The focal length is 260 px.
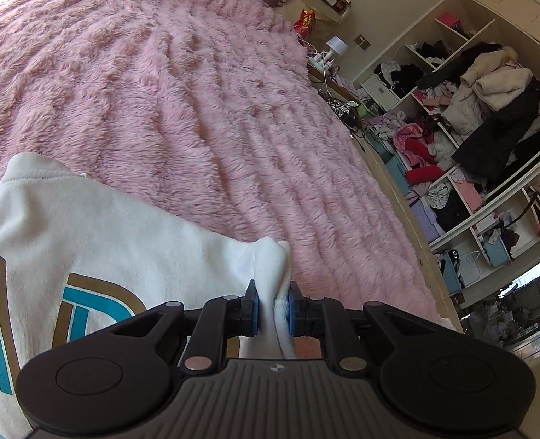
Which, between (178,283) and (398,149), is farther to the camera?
(398,149)

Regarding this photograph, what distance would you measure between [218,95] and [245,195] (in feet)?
0.671

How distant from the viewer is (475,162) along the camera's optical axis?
1.325 metres

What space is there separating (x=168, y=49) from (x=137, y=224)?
0.398m

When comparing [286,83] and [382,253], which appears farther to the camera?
[286,83]

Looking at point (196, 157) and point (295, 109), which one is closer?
point (196, 157)

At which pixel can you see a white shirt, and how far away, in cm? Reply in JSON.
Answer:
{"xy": [97, 249], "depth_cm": 13.2}

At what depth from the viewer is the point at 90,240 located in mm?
132

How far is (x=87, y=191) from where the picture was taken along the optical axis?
144 millimetres

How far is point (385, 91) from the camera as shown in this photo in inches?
81.18

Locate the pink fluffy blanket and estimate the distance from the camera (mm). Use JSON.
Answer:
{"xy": [190, 104], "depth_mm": 314}

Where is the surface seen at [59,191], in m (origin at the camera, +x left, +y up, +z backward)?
(0.138, 0.019, -0.133)

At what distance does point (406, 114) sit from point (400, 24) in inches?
35.27

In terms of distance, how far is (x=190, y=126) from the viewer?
287mm

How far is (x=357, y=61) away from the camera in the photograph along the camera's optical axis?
2037mm

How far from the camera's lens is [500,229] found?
136.2 cm

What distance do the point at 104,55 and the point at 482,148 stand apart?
193.1 cm

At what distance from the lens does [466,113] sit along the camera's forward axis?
1420 millimetres

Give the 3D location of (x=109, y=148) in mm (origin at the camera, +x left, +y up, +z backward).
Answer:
(146, 65, -203)

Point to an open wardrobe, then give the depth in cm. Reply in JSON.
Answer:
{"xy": [479, 128], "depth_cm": 130.8}
